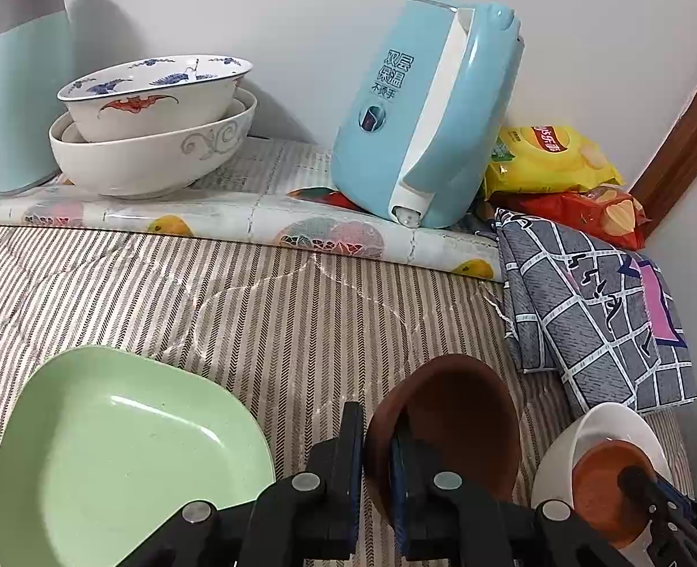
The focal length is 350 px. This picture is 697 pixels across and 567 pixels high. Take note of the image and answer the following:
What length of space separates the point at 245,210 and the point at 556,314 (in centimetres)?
23.9

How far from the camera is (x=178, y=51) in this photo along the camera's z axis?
0.299 metres

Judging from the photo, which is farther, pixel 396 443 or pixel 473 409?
pixel 473 409

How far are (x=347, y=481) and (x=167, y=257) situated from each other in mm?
223

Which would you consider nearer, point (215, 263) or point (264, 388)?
point (264, 388)

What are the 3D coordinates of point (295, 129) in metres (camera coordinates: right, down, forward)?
(-0.065, -0.184, 0.390)

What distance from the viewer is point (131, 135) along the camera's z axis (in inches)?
8.02

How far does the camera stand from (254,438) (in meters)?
0.137

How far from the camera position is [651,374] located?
0.255m

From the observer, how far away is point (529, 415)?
0.724 feet

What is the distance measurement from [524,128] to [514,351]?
0.275 metres

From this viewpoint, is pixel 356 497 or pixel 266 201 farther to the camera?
pixel 266 201

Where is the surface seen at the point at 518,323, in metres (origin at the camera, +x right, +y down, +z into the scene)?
(0.130, 0.029, 0.248)

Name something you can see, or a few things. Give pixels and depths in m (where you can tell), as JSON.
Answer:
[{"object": "saucer", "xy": [603, 493], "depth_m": 0.144}, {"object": "green plate", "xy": [115, 464], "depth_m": 0.132}, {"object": "blue thermos jug", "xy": [29, 79]}, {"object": "white bowl", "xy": [614, 424], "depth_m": 0.173}, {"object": "folded grey cloth", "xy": [597, 314]}, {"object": "blue kettle", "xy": [425, 113], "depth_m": 0.234}]

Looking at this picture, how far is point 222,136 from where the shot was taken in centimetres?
24.0

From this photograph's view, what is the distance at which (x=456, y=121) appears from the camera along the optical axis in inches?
7.37

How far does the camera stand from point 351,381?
0.210m

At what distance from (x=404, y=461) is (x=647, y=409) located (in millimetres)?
338
